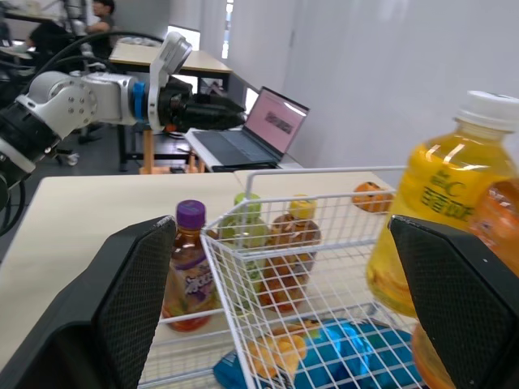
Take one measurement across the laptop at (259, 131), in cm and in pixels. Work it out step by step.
Real size ~ 36.6 cm
Edges: (218, 160), (300, 104)
Size in the image = sqrt((300 - 218)**2 + (160 - 104)**2) = 99 px
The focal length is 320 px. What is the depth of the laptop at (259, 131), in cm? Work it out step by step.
Distance = focal length * real size / size in the image = 320 * 36.6 / 99 = 118.3 cm
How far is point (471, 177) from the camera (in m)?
0.179
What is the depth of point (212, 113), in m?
0.376
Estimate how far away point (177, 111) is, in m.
0.378
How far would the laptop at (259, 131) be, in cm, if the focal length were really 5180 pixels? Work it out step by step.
Distance = focal length * real size / size in the image = 5180 * 36.6 / 99 = 1915.0 cm
